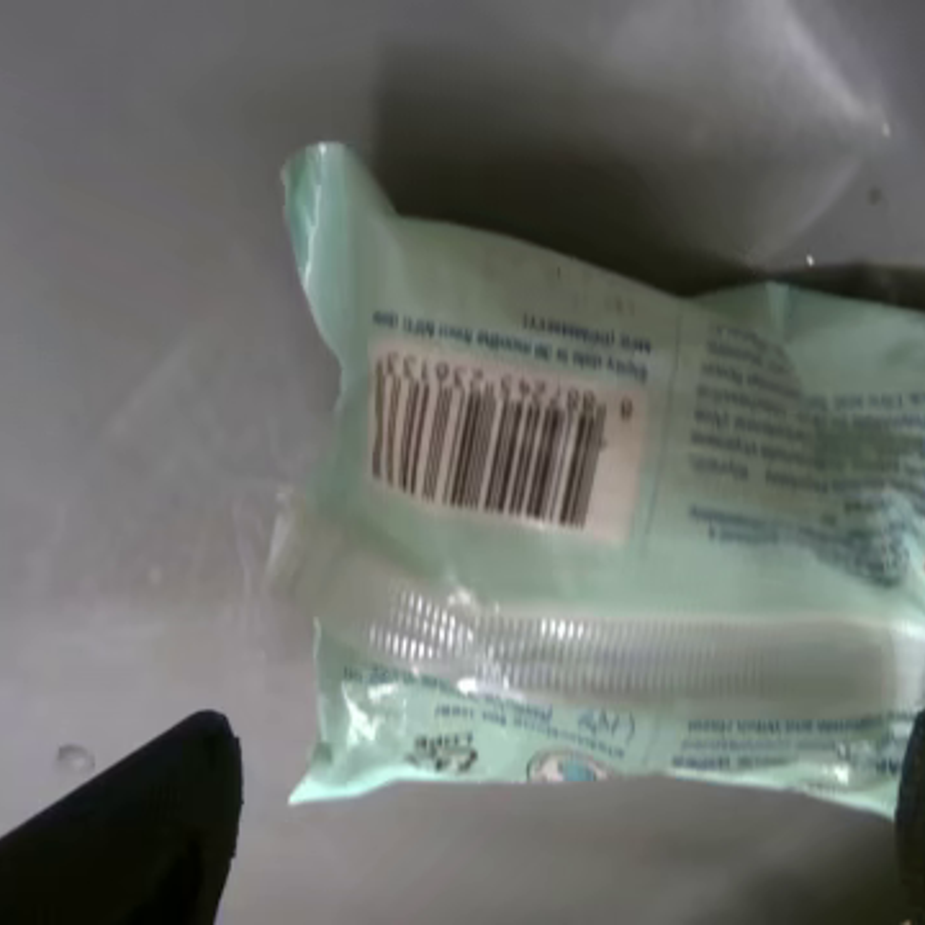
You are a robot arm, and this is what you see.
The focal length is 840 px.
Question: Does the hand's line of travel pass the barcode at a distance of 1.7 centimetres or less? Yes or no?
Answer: No.

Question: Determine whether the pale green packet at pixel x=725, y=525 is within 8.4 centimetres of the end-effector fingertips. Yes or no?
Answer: Yes.

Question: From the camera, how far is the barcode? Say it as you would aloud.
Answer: Eight centimetres.

